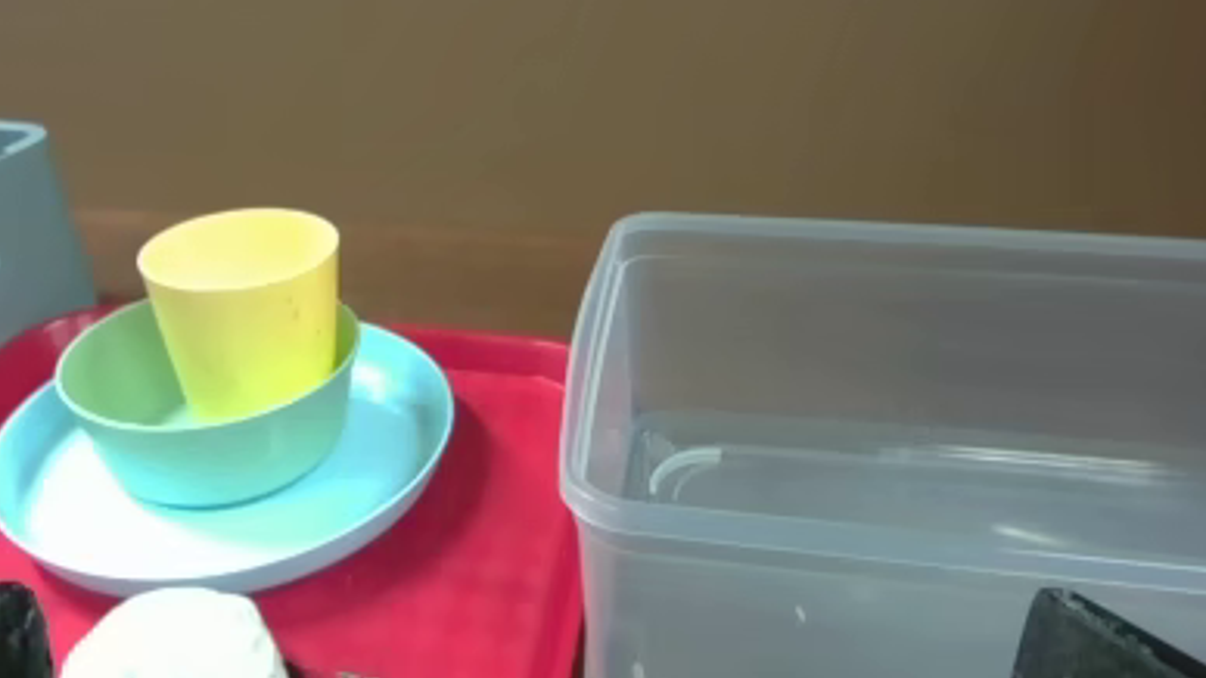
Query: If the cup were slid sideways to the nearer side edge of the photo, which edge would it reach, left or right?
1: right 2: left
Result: 2: left
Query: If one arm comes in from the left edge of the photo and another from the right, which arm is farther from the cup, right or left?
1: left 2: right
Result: 2: right
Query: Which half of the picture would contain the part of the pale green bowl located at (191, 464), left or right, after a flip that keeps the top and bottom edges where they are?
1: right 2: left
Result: 1: right
